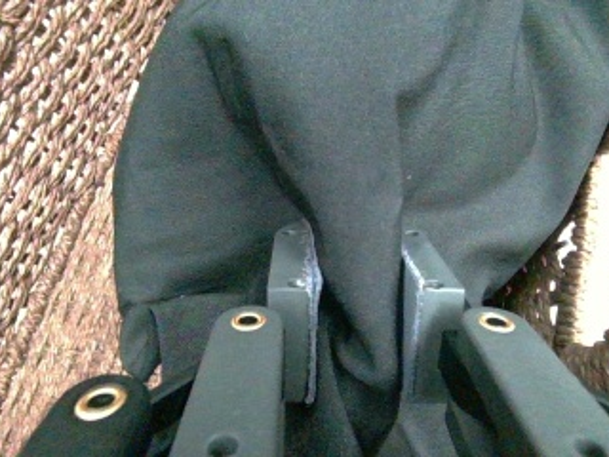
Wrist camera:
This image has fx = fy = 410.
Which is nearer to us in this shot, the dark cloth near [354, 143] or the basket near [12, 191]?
dark cloth

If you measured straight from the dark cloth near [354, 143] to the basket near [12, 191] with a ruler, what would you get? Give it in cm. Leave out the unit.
19.6

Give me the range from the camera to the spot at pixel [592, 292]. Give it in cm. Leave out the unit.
14.7

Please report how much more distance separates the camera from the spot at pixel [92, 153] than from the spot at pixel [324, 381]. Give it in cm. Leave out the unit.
16.5

